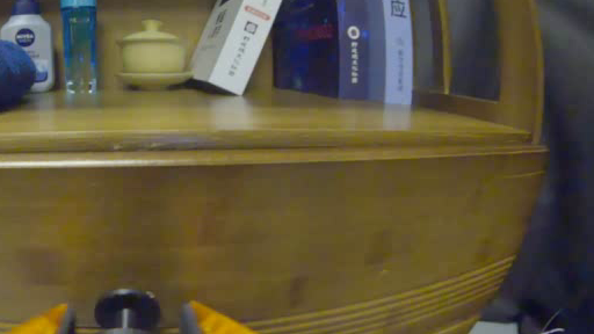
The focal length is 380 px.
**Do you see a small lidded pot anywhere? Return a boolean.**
True

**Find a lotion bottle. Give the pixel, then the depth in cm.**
(28, 36), 31.0cm

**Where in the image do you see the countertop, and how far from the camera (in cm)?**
(133, 128), 13.8cm

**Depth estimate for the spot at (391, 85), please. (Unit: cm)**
34.6

